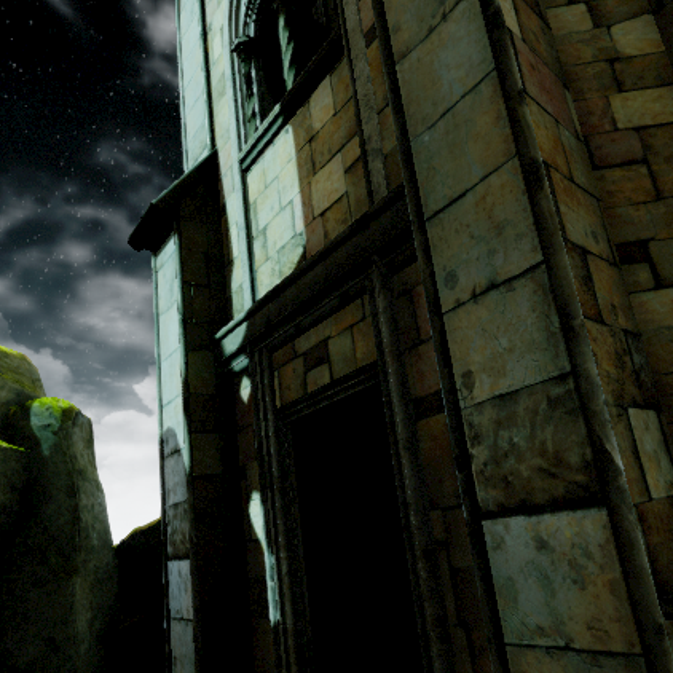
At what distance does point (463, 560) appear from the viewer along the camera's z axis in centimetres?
300

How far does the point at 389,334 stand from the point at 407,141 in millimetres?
1239

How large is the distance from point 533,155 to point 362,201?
2.03m

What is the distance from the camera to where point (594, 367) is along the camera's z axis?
6.67 ft

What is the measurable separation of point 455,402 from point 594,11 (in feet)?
9.07

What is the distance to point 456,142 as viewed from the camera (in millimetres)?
2847

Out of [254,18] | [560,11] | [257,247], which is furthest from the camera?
[254,18]

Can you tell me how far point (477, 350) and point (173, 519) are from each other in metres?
4.15

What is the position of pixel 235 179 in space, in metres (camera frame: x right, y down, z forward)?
(-1.13, -1.77, 6.25)

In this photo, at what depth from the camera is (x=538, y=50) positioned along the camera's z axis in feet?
10.0

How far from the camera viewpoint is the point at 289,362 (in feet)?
16.1

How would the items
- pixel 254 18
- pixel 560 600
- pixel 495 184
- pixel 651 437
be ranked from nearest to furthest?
1. pixel 560 600
2. pixel 651 437
3. pixel 495 184
4. pixel 254 18

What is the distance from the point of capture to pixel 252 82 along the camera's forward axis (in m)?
6.52

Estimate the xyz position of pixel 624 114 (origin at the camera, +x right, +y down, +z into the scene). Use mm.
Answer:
(1753, -1332, 3098)

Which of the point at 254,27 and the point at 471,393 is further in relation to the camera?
the point at 254,27

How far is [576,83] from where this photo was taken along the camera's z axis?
3.22m

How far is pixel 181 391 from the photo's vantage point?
5549 millimetres

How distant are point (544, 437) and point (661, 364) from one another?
0.93 m

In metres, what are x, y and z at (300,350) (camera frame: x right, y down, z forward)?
(-0.31, 0.15, 4.77)

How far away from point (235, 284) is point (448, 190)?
3.62m

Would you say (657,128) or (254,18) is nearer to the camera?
(657,128)

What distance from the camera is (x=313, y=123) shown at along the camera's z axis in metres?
5.08

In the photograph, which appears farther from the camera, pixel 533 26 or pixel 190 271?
pixel 190 271
